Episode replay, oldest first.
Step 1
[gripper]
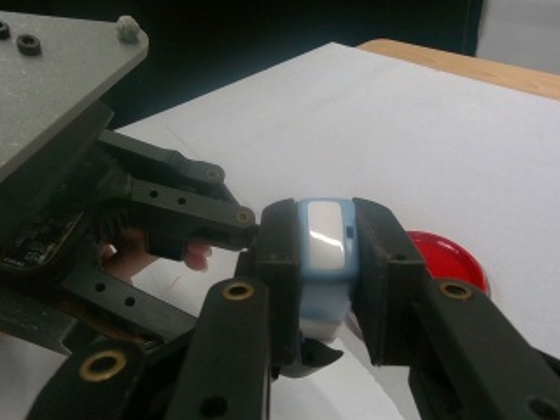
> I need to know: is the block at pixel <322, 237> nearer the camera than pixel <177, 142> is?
Yes
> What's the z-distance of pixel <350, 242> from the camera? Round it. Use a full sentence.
The estimated depth of pixel <350, 242> from the camera is 0.09 m.
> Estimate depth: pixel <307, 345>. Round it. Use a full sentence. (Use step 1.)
Seen from the camera, pixel <307, 345> lies at a depth of 0.11 m.
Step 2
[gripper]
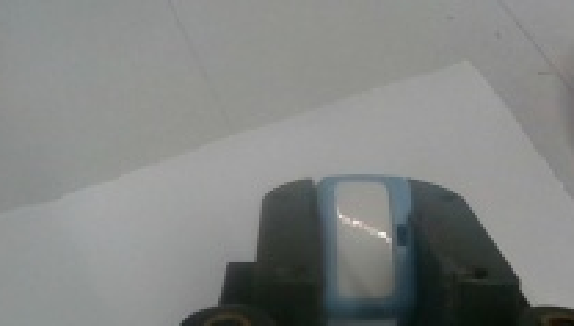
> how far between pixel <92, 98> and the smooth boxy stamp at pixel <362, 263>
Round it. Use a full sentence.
The real-world distance between pixel <92, 98> and the smooth boxy stamp at pixel <362, 263> is approximately 0.10 m.
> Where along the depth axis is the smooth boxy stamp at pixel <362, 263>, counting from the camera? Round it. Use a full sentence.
The smooth boxy stamp at pixel <362, 263> sits 0.08 m from the camera.
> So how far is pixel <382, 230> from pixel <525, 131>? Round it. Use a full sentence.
A straight line from pixel <382, 230> to pixel <525, 131> would be 0.10 m long.
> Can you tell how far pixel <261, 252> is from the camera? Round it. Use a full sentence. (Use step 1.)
The depth of pixel <261, 252> is 0.08 m.
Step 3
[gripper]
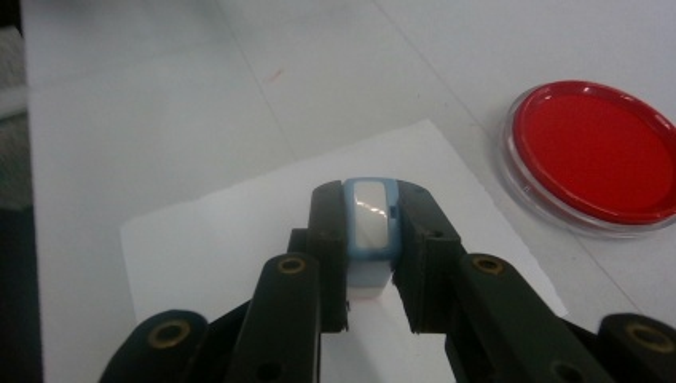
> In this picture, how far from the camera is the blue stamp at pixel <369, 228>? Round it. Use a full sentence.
The z-distance from the camera to the blue stamp at pixel <369, 228> is 0.09 m.
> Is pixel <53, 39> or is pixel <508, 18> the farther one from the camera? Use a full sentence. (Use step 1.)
Of pixel <53, 39> and pixel <508, 18>, the one sitting further away is pixel <508, 18>.
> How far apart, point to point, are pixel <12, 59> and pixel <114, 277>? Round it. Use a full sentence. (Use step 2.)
As the crow flies, pixel <12, 59> to pixel <114, 277> is 0.07 m.
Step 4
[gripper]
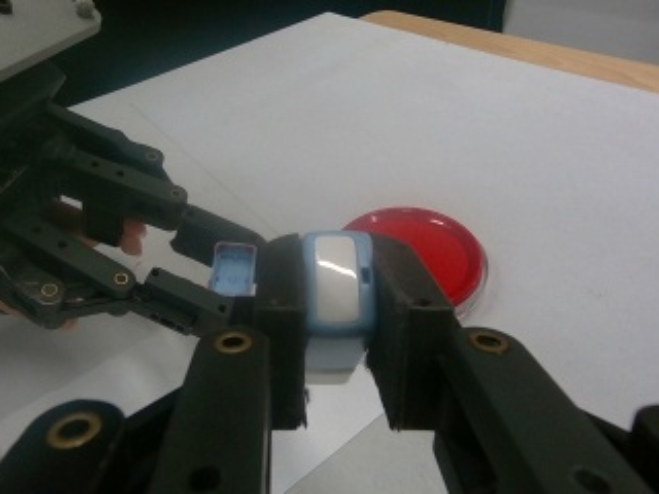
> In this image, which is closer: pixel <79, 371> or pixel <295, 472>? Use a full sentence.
Looking at pixel <79, 371> and pixel <295, 472>, what sits nearer the lens is pixel <295, 472>.
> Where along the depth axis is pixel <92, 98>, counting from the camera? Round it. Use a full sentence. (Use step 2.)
The camera's distance to pixel <92, 98> comes out to 0.16 m.
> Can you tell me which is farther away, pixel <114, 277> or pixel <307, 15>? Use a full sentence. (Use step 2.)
Between pixel <307, 15> and pixel <114, 277>, the one that lies farther from the camera is pixel <307, 15>.
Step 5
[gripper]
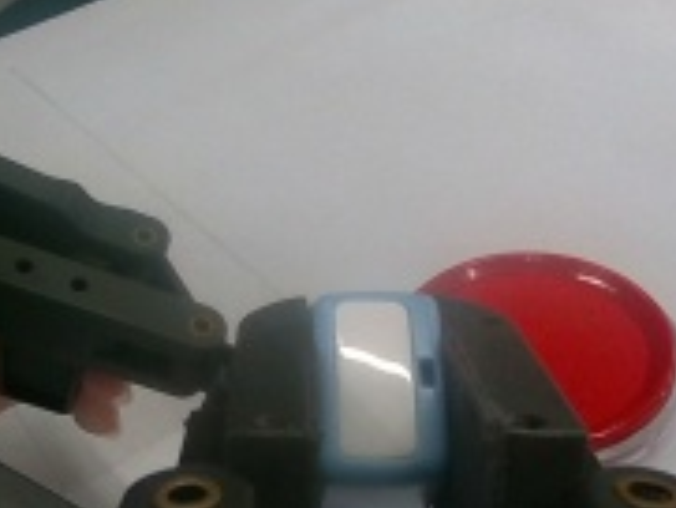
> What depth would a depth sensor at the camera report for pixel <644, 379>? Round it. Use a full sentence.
Pixel <644, 379> has a depth from the camera of 0.21 m.
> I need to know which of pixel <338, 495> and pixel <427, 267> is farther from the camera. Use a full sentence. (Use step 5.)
Of the pair pixel <338, 495> and pixel <427, 267>, the one farther out is pixel <427, 267>.
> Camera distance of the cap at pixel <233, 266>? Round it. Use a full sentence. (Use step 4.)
The cap at pixel <233, 266> has a depth from the camera of 0.17 m.
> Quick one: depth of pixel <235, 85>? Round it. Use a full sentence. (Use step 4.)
Relative to the camera, pixel <235, 85> sits at a depth of 0.44 m.
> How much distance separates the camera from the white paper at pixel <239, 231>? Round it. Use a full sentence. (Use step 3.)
The camera's distance to the white paper at pixel <239, 231> comes out to 0.14 m.
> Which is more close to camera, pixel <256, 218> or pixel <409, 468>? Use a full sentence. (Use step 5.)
In the comparison between pixel <256, 218> and pixel <409, 468>, the closer to the camera is pixel <409, 468>.
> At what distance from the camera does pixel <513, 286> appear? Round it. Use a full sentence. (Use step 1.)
The z-distance from the camera to pixel <513, 286> is 0.21 m.
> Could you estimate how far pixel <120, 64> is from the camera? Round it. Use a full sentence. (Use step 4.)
The camera sees pixel <120, 64> at a depth of 0.59 m.
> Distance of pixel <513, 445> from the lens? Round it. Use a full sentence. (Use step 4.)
Pixel <513, 445> is at a depth of 0.05 m.
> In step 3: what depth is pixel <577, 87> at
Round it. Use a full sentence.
Looking through the camera, pixel <577, 87> is about 0.17 m away.
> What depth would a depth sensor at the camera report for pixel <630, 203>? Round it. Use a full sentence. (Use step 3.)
The distance from the camera to pixel <630, 203> is 0.14 m.
